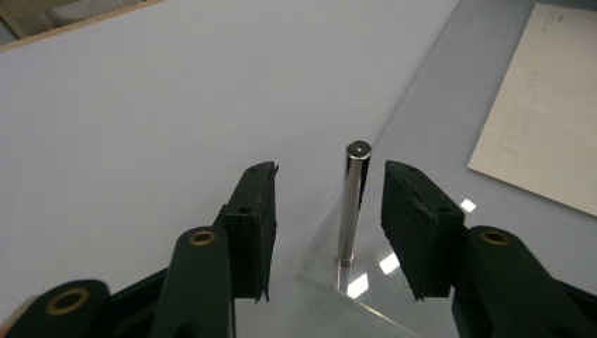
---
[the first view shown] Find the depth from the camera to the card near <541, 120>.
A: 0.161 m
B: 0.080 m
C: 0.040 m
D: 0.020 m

A: 0.161 m

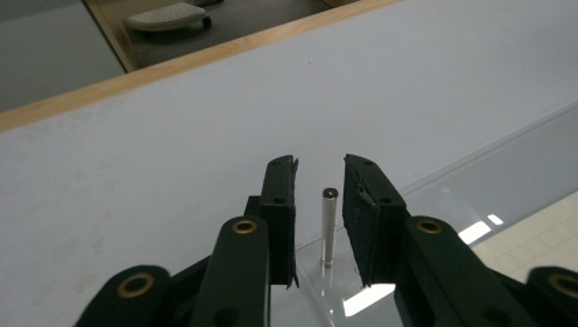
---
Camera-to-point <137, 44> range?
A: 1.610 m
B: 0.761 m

A: 1.610 m

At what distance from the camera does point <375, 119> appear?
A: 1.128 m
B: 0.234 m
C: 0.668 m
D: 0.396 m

B: 0.234 m

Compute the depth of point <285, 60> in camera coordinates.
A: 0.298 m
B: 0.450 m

A: 0.298 m

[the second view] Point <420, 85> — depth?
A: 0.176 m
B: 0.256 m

B: 0.256 m

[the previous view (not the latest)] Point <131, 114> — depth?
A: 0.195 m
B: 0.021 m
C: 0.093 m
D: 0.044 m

A: 0.195 m

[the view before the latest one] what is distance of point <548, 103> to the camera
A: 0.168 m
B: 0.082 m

A: 0.168 m

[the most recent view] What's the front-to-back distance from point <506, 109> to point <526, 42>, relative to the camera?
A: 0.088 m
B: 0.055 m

B: 0.055 m

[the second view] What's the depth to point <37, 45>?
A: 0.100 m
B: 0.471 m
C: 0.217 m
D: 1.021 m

D: 1.021 m

